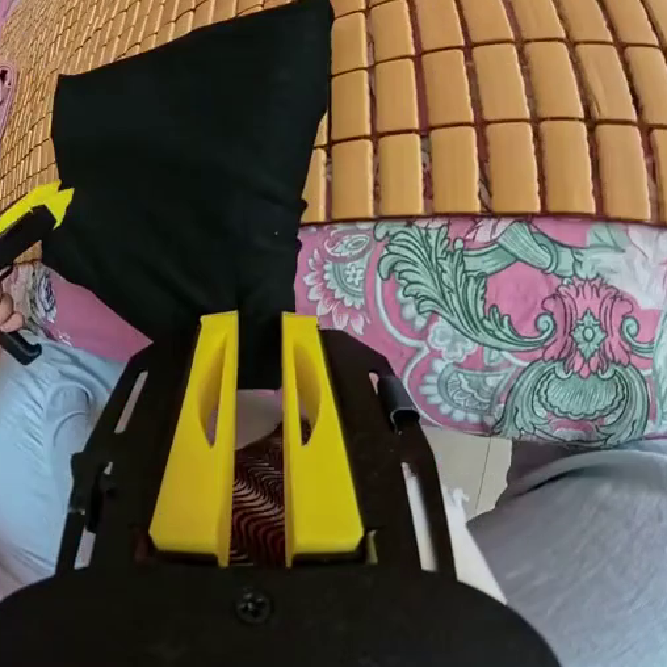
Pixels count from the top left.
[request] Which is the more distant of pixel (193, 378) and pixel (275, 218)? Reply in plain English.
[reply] Pixel (275, 218) is farther.
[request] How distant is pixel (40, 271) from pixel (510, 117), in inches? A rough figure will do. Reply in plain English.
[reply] Approximately 16 inches.
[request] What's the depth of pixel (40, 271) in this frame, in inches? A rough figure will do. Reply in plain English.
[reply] Looks like 12 inches.
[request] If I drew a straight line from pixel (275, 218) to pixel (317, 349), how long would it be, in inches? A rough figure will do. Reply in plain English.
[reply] About 3 inches.
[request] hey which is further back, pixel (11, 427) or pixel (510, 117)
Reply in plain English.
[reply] Pixel (11, 427) is further.
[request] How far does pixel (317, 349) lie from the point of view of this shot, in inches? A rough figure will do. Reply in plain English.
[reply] It's 4 inches away.
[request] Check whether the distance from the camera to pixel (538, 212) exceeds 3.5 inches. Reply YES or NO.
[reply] YES.
